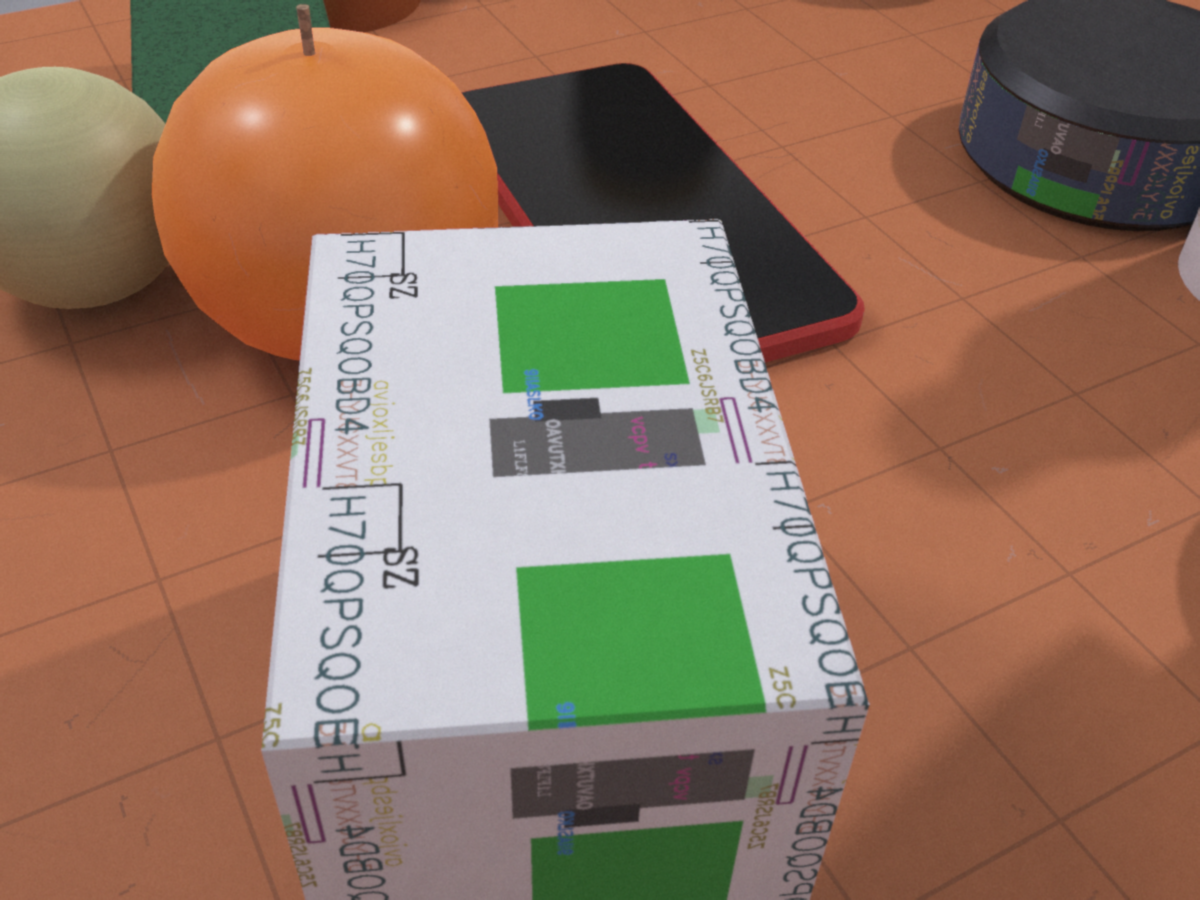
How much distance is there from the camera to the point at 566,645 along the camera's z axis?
149mm

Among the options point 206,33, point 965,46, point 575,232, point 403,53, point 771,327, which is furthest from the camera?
point 965,46

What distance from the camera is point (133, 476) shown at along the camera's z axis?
0.897ft

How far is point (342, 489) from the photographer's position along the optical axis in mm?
167

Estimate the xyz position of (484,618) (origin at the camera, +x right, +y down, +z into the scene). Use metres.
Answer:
(-0.014, 0.020, 0.152)

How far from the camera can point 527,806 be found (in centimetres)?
15.3

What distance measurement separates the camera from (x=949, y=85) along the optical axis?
410mm

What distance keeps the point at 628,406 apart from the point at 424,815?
0.207 feet

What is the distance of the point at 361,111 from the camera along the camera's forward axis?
0.256 meters

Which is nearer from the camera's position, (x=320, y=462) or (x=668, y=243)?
(x=320, y=462)

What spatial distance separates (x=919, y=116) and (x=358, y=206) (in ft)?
0.698

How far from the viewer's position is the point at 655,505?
166 millimetres

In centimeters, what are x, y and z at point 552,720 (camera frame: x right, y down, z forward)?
(-0.5, 3.1, 14.2)

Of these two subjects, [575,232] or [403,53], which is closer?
[575,232]

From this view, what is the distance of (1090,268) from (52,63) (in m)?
0.325

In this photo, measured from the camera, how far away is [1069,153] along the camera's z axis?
33.9 centimetres

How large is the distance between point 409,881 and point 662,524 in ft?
0.187

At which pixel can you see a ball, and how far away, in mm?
(76,189), 277 mm
